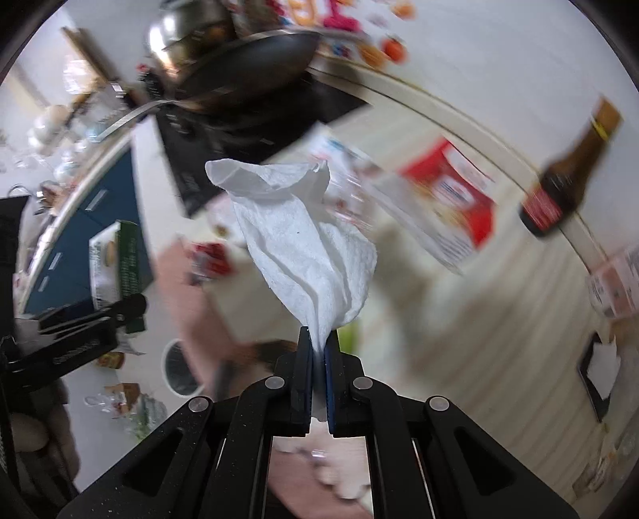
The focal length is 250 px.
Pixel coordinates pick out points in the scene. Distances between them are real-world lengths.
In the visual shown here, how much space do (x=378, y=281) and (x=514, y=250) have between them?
20.3 centimetres

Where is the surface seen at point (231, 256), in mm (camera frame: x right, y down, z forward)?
(-116, -19, 324)

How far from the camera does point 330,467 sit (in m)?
0.208

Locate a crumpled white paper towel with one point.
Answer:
(308, 248)

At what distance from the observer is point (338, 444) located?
8.57 inches

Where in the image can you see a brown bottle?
(571, 172)

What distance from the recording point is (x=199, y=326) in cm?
29.8

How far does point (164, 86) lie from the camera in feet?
1.966

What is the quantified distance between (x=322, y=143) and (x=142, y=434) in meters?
1.511

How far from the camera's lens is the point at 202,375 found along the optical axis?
272mm

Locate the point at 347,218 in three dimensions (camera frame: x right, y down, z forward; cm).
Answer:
(3.8, -6.3, 29.2)

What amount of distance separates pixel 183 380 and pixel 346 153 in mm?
1041

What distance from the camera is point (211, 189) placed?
38.1 centimetres

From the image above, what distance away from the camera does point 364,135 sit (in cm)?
36.8

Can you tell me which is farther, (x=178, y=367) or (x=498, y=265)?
(x=178, y=367)

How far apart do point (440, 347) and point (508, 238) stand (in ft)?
0.598

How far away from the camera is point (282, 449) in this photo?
0.224 meters

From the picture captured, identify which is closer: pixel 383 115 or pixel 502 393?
pixel 502 393
